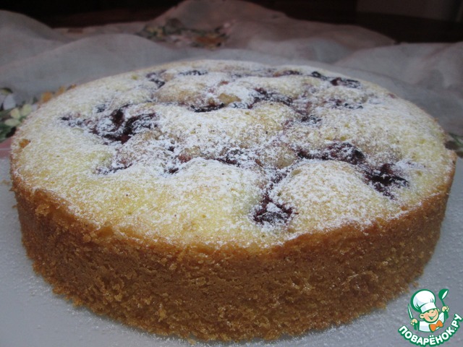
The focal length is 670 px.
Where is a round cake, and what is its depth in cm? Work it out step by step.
Location: (231, 198)
Endpoints: (14, 191), (445, 198)
Apparent size = √((445 − 14)² + (198 − 191)²) = 431 px
True size ≈ 21.5 cm
Distance = focal length × true size ÷ apparent size = 670 × 21.5 ÷ 431 = 33.4 cm
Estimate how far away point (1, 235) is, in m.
0.382
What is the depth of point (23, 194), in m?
0.347
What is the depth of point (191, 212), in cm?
31.6
